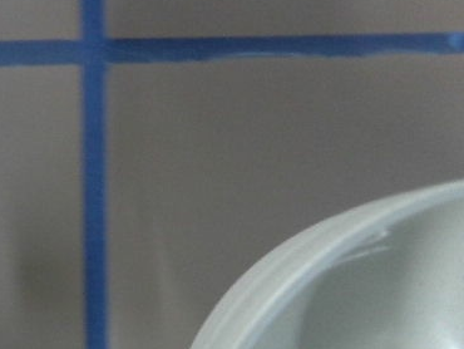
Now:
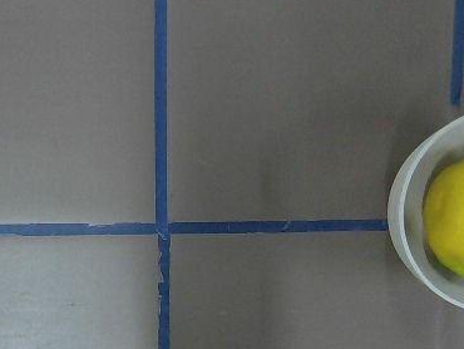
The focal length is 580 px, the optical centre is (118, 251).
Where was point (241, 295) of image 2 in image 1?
out of view
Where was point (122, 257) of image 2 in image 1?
out of view
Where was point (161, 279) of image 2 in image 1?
out of view
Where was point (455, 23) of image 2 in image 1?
out of view
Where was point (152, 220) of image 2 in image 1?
out of view
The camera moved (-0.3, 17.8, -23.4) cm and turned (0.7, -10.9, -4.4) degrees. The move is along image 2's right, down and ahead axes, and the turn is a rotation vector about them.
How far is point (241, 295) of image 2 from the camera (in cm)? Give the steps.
In image 1: out of view, so can't triangulate
Depth by eye: about 50.0 cm
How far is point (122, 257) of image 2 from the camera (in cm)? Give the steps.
In image 1: out of view, so can't triangulate
Depth by eye: about 49.7 cm
